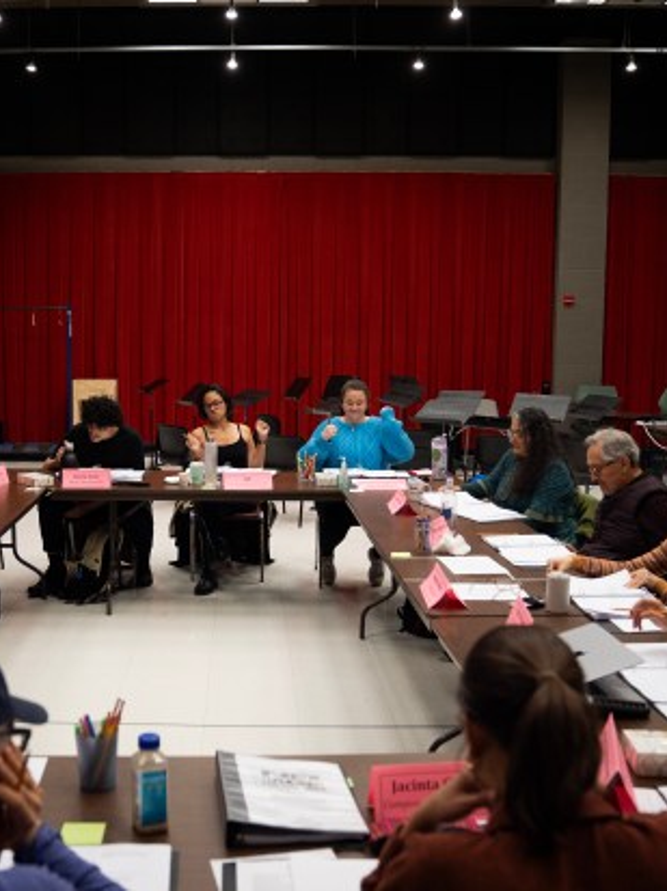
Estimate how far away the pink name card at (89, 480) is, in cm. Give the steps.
Endpoints: (60, 478), (112, 478)
Real size: about 28.1 cm
Apparent size = 112 - 60 = 52 px
Focal length: about 1060 px
Depth = focal length * real size / apparent size = 1060 * 28.1 / 52 = 572.8 cm
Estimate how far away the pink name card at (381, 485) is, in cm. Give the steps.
Endpoints: (352, 485), (406, 483)
Real size: about 29.1 cm
Apparent size = sqrt((406 - 352)^2 + (485 - 483)^2) = 54 px
Depth = focal length * real size / apparent size = 1060 * 29.1 / 54 = 571.2 cm
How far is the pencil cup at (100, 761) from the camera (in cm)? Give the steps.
Endpoints: (97, 736), (97, 793)
Real size: about 10.9 cm
Apparent size = 793 - 736 = 57 px
Depth = focal length * real size / apparent size = 1060 * 10.9 / 57 = 202.7 cm
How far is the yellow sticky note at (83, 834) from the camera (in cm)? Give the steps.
Endpoints: (60, 833), (105, 833)
Real size: about 7.9 cm
Apparent size = 105 - 60 = 45 px
Depth = focal length * real size / apparent size = 1060 * 7.9 / 45 = 186.1 cm
